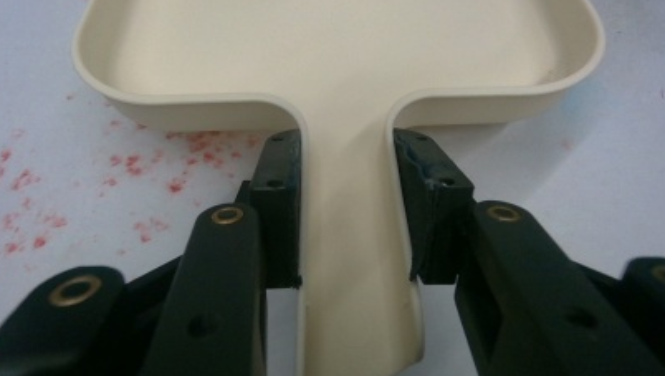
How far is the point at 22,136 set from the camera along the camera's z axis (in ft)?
0.471

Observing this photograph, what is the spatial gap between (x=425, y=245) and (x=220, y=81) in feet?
0.305

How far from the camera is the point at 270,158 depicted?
8.7cm

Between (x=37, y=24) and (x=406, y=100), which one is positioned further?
(x=37, y=24)

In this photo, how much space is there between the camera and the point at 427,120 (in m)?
0.113

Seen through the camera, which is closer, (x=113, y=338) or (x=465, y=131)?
(x=113, y=338)

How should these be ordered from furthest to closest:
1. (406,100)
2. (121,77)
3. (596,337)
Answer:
(121,77) > (406,100) > (596,337)

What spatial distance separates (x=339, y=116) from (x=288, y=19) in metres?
0.054

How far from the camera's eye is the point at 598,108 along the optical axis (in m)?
0.141

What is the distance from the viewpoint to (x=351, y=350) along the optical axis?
0.090m

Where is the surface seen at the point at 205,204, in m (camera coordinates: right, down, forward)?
(-0.047, 0.006, 0.134)

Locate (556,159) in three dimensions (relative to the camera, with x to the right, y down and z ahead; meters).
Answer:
(0.085, -0.011, 0.136)

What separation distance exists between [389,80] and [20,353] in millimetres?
118

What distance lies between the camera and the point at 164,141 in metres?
0.141

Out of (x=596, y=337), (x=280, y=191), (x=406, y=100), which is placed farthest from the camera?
(x=406, y=100)

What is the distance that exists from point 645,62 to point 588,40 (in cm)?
6.2

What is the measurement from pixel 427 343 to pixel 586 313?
77mm

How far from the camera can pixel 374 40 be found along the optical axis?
13.7 centimetres

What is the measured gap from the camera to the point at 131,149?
141 mm

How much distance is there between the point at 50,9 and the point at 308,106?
13.8cm

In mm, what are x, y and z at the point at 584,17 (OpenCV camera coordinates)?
(78, -53, 111)

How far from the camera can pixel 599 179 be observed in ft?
0.438

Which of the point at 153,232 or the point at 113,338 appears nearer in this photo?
the point at 113,338
